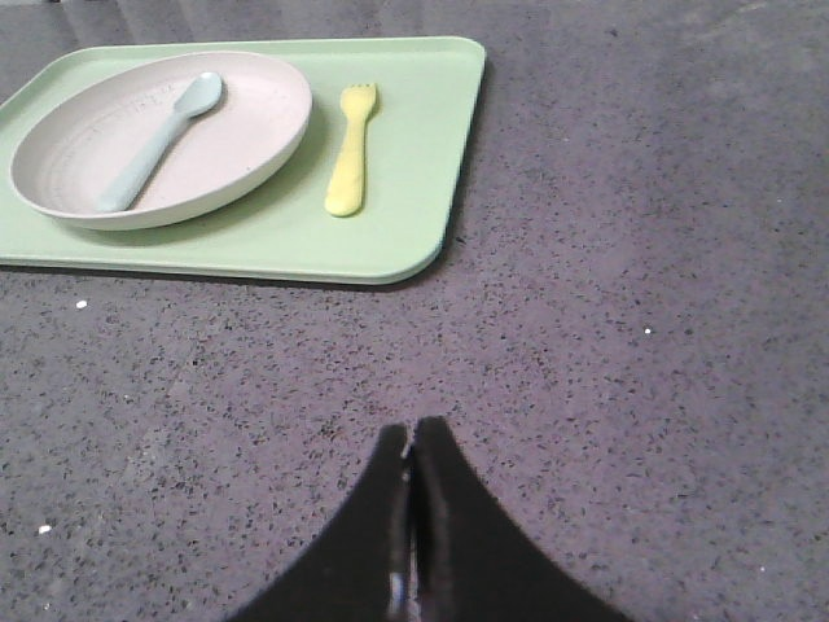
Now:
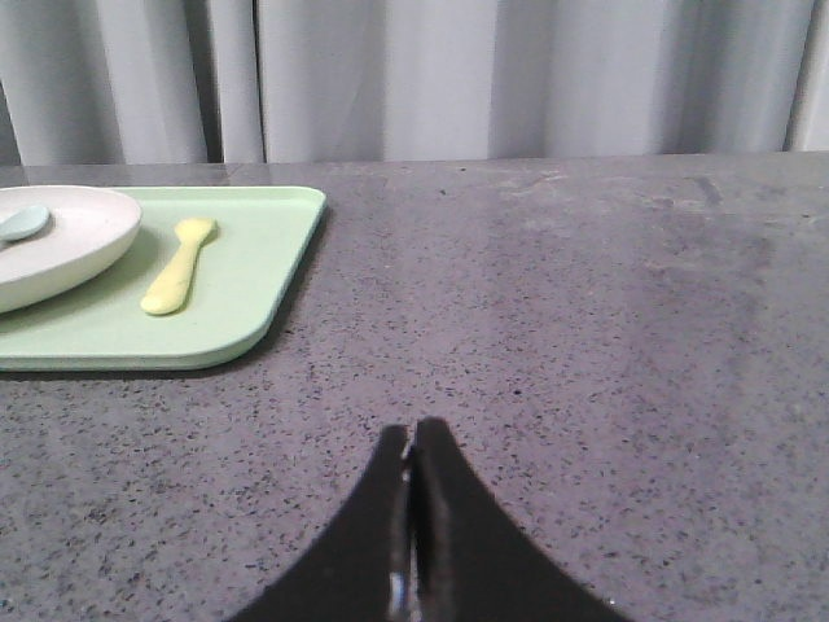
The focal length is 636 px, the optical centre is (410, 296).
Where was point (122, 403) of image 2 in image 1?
[326, 316]
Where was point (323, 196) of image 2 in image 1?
[481, 48]
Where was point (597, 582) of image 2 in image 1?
[750, 547]
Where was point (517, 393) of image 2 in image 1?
[688, 332]
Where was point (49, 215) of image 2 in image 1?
[223, 84]
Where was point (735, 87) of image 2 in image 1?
out of view
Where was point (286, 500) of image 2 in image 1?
[476, 434]
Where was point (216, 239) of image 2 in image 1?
[380, 111]
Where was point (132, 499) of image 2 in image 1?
[352, 418]
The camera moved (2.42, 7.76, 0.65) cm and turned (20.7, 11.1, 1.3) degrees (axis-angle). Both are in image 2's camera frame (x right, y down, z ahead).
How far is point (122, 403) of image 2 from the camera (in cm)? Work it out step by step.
In image 1: (326, 316)
Lens distortion: small
Without the rotation = (326, 316) rotated by (-20.7, -11.1, -1.3) degrees = (185, 571)
Parallax in y = 571 - 403 = 168 px
Pixels from centre = 571 - 296 = 275 px
Depth = (focal length × move down - pixels from centre × move ahead) / parallax = (636 × 7.76 - 275 × 0.65) / 168 = (4935.36 - 178.75) / 168 = 4756.61 / 168 = 28.3 cm
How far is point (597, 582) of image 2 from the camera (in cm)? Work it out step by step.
In image 1: (750, 547)
Lens distortion: small
Without the rotation = (750, 547) rotated by (-20.7, -11.1, -1.3) degrees = (671, 822)
Parallax in y = 822 - 582 = 240 px
Pixels from centre = 822 - 296 = 526 px
Depth = (focal length × move down - pixels from centre × move ahead) / parallax = (636 × 7.76 - 526 × 0.65) / 240 = (4935.36 - 341.9) / 240 = 4593.46 / 240 = 19.1 cm
